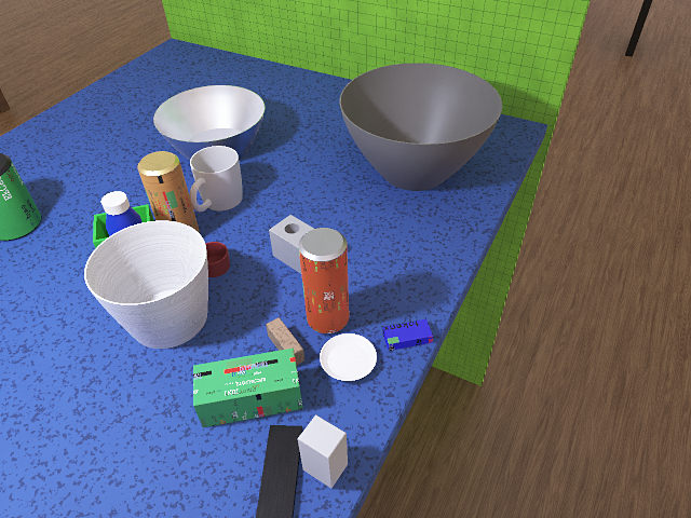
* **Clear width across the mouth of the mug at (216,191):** 7 centimeters
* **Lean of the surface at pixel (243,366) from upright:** 90°
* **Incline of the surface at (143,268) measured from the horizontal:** 79°
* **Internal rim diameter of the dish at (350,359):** 6 centimeters
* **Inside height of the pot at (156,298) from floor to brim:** 10 centimeters
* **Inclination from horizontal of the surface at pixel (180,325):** 78°
